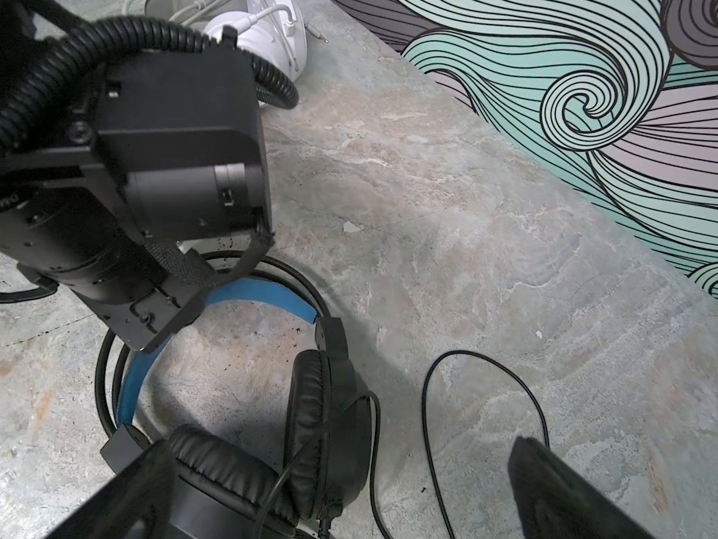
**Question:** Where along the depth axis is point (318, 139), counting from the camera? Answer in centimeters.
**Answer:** 43.9 cm

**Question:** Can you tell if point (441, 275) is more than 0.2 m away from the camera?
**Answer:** yes

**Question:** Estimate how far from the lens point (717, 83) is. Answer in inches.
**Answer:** 15.8 in

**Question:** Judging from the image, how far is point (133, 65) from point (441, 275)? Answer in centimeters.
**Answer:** 34.7 cm

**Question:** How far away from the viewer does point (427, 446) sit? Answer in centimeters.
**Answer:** 32.3 cm

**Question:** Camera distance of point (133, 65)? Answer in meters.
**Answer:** 0.118 m

